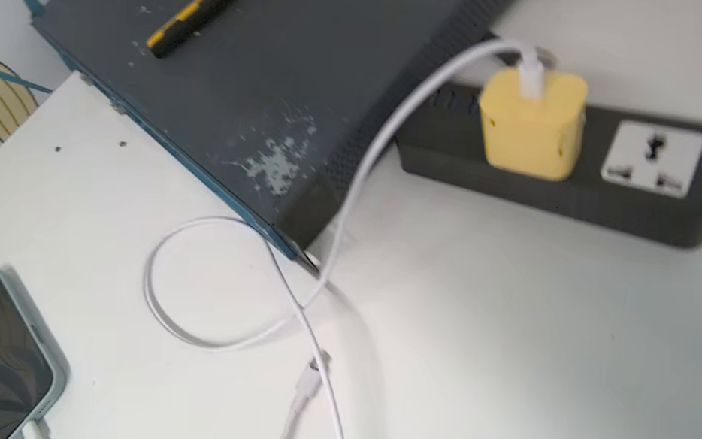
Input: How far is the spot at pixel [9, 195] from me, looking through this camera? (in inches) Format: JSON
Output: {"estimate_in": 17.6}
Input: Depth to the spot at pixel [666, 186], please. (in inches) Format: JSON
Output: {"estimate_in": 10.7}
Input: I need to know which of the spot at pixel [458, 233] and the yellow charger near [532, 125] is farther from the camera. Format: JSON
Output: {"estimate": "spot at pixel [458, 233]"}
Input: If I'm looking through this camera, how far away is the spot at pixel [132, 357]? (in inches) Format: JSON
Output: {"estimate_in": 12.9}
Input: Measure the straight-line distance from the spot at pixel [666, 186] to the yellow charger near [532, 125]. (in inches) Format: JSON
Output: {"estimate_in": 2.6}
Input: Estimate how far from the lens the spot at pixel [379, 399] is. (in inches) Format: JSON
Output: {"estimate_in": 11.0}
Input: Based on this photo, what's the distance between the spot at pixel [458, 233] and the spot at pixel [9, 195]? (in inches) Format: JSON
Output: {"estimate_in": 16.6}
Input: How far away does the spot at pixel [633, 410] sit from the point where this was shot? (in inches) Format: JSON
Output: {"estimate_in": 10.1}
